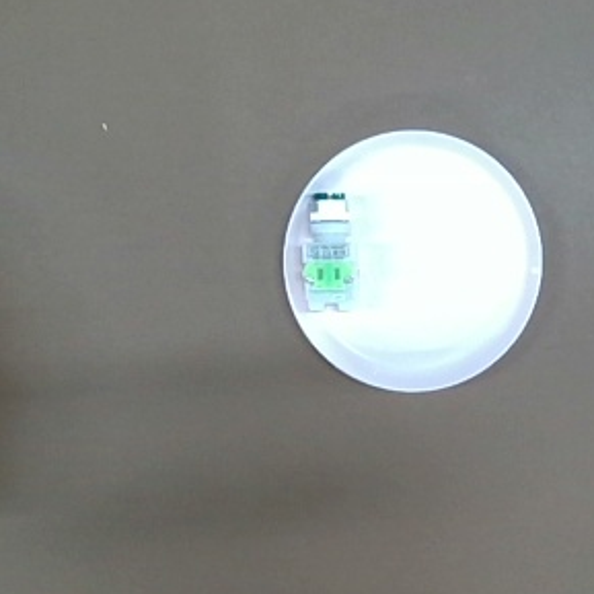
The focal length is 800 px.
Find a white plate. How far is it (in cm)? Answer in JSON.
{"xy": [444, 231], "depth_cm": 57.5}
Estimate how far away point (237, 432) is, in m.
0.608
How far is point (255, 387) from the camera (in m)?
0.602
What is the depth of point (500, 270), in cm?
57.7
